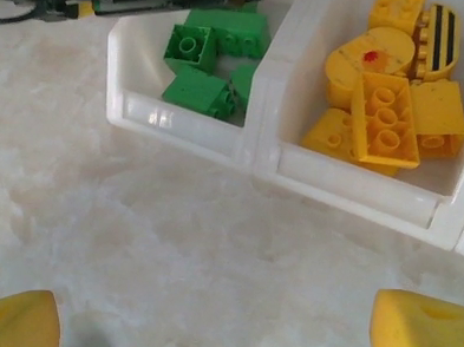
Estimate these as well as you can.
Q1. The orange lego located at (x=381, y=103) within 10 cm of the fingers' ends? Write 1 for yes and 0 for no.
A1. 0

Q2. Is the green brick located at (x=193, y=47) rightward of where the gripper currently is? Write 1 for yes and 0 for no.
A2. 0

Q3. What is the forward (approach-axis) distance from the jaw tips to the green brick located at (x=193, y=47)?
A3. Estimated 288 mm.

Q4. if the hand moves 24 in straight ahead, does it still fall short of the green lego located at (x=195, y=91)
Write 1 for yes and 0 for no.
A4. 0

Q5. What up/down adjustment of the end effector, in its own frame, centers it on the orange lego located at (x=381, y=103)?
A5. Move 32 mm down.

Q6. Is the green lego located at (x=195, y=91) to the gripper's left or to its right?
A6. For the green lego located at (x=195, y=91), it's left.

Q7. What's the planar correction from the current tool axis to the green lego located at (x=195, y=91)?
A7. Move 12 mm left and 42 mm down.

